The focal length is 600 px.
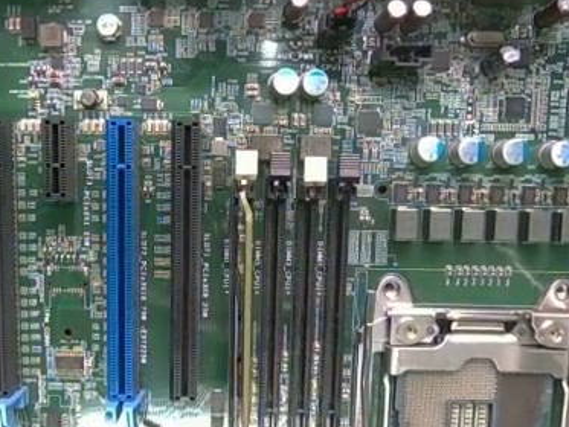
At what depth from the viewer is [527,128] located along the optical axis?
8.20 inches

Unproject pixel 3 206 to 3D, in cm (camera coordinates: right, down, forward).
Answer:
(-9.2, -0.3, 18.7)

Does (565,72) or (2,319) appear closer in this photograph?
(2,319)

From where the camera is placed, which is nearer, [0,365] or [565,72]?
[0,365]

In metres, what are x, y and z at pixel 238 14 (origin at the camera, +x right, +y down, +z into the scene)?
(-0.015, -0.063, 0.197)

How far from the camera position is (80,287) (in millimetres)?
194

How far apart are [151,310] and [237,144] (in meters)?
0.062

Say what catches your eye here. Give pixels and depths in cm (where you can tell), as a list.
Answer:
- empty processor socket (472, 418): 20.7 cm
- ram (244, 321)
- green motherboard (69, 77): 19.2 cm

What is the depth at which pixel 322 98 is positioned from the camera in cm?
20.1

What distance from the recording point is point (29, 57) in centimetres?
19.0

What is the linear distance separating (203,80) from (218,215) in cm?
4.4

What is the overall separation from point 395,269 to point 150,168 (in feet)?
0.288

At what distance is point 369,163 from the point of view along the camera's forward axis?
0.203 m

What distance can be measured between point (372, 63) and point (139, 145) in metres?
0.079

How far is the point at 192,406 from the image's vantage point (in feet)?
0.655

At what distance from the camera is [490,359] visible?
0.203 m

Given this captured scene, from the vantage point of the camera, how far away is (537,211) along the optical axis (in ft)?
0.666
